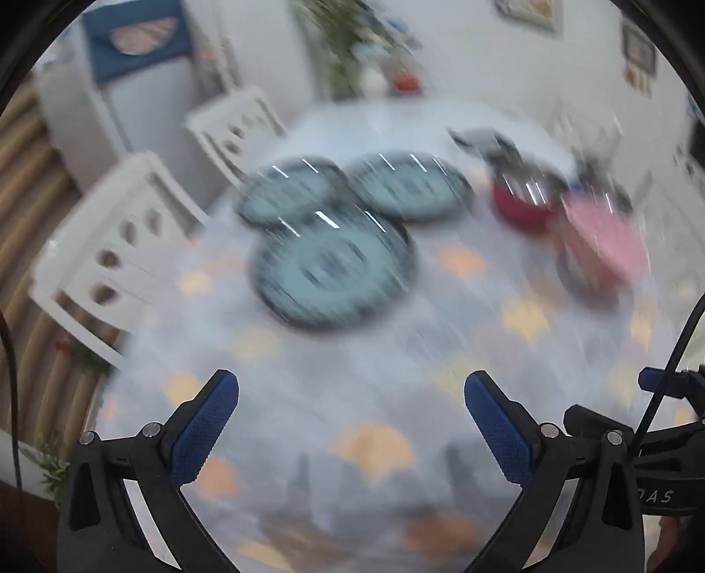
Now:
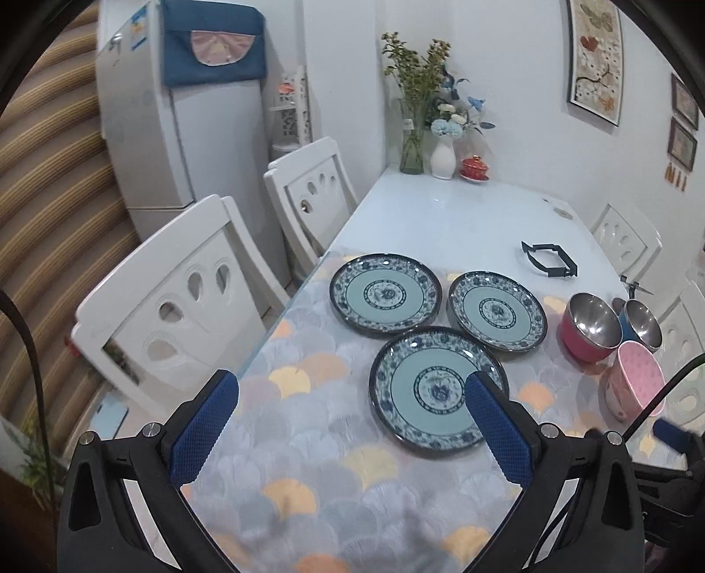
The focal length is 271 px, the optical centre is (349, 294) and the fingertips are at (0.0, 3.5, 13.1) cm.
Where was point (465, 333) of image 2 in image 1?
[369, 210]
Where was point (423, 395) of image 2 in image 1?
[315, 271]
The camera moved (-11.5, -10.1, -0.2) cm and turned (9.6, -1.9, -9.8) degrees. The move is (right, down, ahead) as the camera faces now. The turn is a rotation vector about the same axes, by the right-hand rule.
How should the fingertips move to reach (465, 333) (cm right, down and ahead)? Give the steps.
Match in image 1: (369, 210)
Lens distortion: too large to triangulate
Depth ≈ 34.6 cm
Right of the camera ≈ 16.0 cm
Down from the camera ≈ 5.5 cm
Offset = (right, down, depth) - fingertips = (16.0, 5.5, 34.6) - (0.0, 3.5, 13.1) = (16.0, 2.0, 21.5) cm
Between the fingers? no
